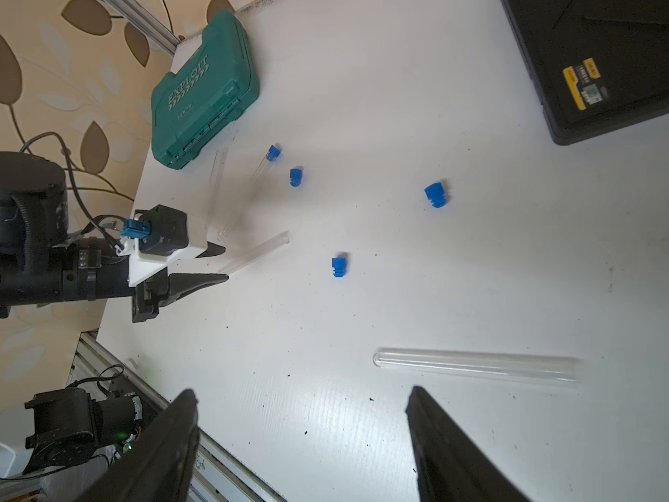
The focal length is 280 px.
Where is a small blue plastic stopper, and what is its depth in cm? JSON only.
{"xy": [338, 262], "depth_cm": 32.3}
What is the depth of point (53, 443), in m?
0.372
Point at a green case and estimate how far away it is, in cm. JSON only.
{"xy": [201, 98], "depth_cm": 48.5}
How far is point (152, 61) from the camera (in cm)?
72.1
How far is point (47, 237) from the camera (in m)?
0.245
